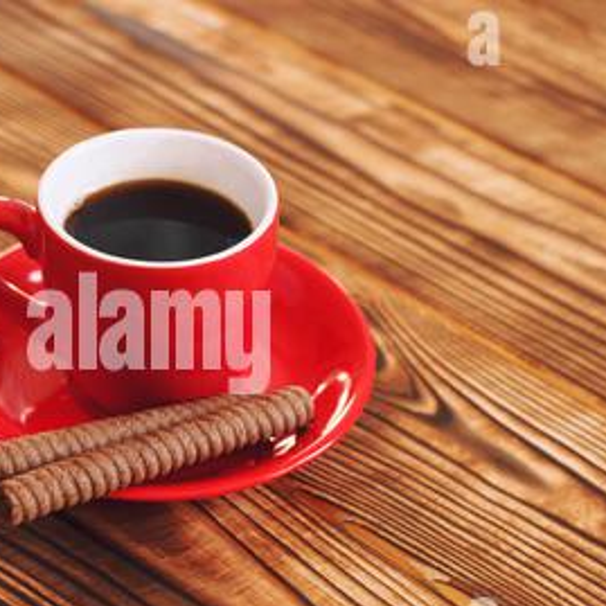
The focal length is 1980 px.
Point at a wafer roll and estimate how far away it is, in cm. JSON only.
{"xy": [154, 453], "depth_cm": 59.8}
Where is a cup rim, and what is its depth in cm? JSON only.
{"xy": [163, 264], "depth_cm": 59.9}
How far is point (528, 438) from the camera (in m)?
0.649
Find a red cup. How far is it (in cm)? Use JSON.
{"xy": [134, 273], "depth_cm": 59.8}
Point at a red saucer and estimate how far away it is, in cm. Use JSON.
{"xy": [48, 399], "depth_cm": 65.6}
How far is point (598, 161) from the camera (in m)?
0.759
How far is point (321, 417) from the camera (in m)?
0.638
